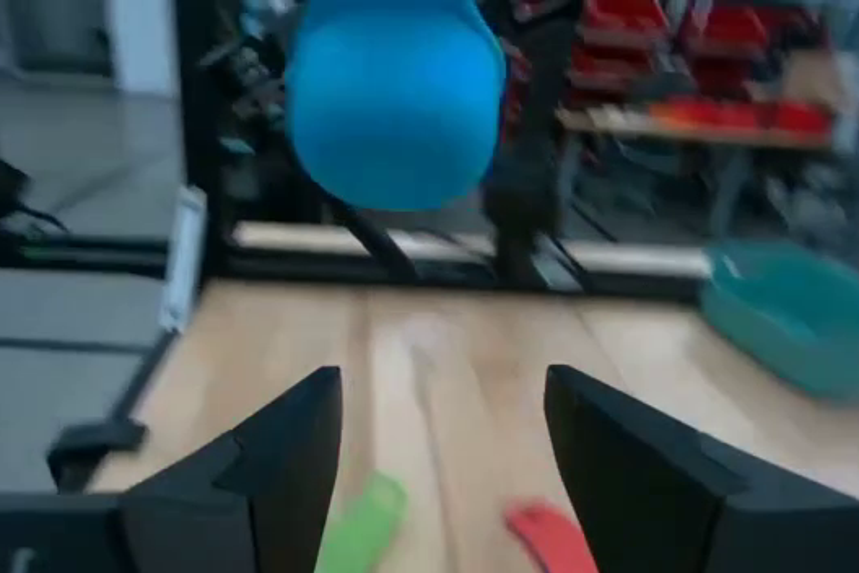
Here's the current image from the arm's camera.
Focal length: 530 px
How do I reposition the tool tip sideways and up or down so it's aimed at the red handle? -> right: 8.5 centimetres; down: 19.6 centimetres
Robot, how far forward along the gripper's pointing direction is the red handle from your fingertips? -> 14.6 centimetres
